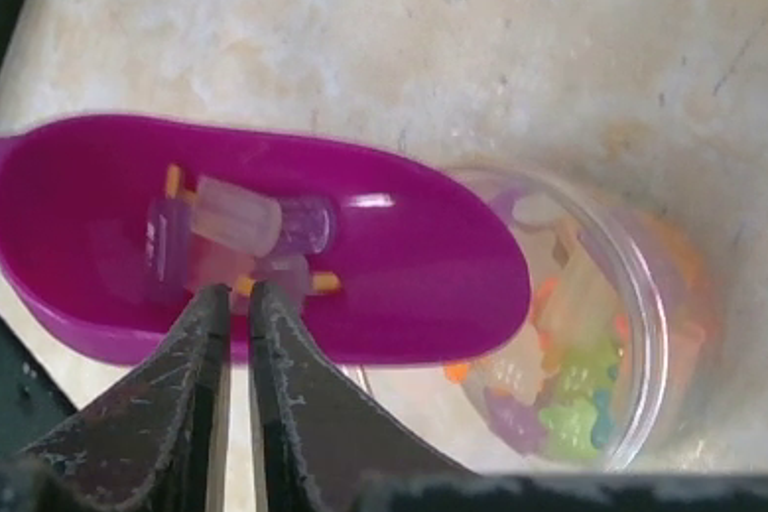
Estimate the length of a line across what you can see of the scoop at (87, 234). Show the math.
Real size: about 5.2 cm
Edges: (84, 354), (92, 114)
Size in the image = sqrt((92 - 84)^2 + (354 - 114)^2) = 240 px
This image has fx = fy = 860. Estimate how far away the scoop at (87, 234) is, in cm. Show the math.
Distance from the camera = focal length * real size / size in the image = 860 * 5.2 / 240 = 18.6 cm
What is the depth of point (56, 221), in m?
0.188
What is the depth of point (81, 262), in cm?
18.6
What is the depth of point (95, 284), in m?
0.183
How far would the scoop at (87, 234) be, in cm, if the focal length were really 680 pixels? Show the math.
Distance from the camera = focal length * real size / size in the image = 680 * 5.2 / 240 = 14.7 cm
